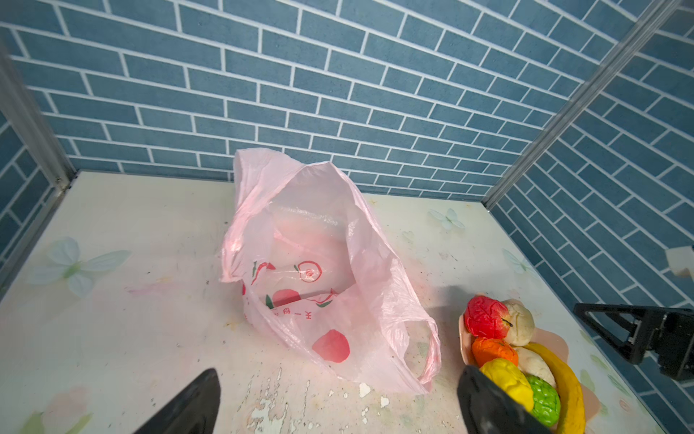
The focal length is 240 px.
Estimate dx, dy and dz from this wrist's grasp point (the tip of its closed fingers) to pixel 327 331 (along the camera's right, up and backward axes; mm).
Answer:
(-15, -84, -278)

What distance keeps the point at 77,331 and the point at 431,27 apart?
2.465ft

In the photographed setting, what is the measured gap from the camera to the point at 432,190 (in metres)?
0.821

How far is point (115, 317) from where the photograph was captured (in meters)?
0.356

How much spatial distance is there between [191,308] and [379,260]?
311mm

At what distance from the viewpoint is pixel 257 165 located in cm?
25.5

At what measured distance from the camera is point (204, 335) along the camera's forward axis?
0.375 meters

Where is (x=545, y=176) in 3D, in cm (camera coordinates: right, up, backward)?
(64.1, 17.4, -75.2)

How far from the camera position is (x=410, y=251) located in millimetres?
618

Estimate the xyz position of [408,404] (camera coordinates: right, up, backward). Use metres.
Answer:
(0.114, -0.253, -0.395)

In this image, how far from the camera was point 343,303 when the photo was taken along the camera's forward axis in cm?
41.5

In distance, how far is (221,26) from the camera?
15.98 inches

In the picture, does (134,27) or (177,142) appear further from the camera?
(177,142)

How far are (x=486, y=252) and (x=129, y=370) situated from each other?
82.1cm

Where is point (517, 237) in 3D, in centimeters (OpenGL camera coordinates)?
(61.2, -0.2, -82.8)

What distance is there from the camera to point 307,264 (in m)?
0.504

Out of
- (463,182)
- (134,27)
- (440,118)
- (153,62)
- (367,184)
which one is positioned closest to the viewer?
(134,27)

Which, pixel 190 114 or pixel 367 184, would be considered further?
pixel 367 184

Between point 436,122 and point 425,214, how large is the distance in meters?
0.242

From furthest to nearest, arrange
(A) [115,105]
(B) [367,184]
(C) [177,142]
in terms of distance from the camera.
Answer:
(B) [367,184] → (C) [177,142] → (A) [115,105]

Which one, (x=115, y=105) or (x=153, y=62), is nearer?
(x=153, y=62)

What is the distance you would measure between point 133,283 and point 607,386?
966 mm

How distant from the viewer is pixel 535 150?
0.769m

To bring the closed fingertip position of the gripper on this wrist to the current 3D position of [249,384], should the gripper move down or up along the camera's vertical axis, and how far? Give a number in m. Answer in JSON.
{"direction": "down", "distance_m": 0.147}

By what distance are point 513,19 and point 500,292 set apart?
1.852 feet

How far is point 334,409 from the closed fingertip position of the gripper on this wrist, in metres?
0.326

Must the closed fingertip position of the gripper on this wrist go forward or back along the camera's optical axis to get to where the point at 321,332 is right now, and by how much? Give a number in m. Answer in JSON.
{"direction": "forward", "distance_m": 0.280}
